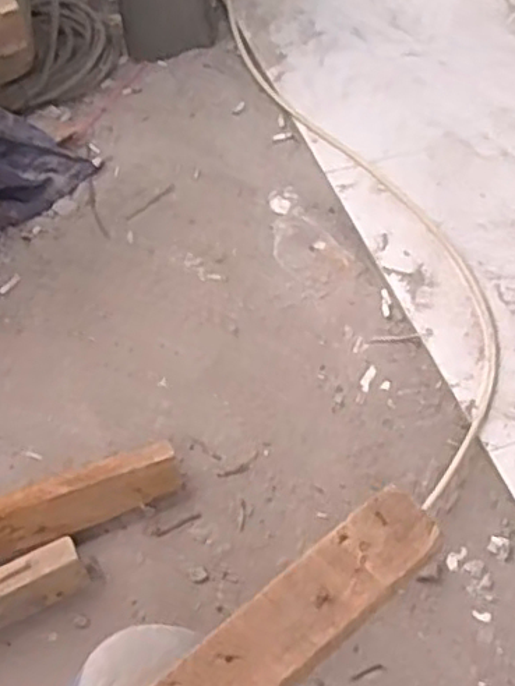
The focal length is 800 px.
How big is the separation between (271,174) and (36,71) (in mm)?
413

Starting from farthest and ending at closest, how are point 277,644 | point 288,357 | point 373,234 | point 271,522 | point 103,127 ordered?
point 103,127, point 373,234, point 288,357, point 271,522, point 277,644

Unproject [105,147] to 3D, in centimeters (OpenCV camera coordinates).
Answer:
(-23.5, -30.1, 123.7)

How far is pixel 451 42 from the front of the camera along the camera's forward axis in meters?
1.412

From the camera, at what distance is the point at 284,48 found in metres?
1.394

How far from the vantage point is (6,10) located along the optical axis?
851 mm

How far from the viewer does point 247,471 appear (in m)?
0.916

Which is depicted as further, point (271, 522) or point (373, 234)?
point (373, 234)

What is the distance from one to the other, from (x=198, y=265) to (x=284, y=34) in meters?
0.545

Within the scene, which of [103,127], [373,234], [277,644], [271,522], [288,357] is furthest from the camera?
[103,127]

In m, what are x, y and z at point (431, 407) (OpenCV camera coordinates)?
(0.212, 0.080, 0.975)

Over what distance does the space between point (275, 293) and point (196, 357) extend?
0.152m

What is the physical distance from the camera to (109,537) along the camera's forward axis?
862mm

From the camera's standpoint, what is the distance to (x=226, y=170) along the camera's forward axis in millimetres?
1225

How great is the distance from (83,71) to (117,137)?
0.153 meters

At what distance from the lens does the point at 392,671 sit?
0.794 metres

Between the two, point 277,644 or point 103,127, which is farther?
point 103,127

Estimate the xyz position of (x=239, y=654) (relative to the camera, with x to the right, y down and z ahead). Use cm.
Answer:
(-1.1, 18.3, 46.4)

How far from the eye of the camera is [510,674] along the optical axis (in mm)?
796

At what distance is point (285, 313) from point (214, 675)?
0.656 m

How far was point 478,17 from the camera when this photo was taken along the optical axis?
145.8cm

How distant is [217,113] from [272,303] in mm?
404

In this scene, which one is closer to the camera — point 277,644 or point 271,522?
point 277,644
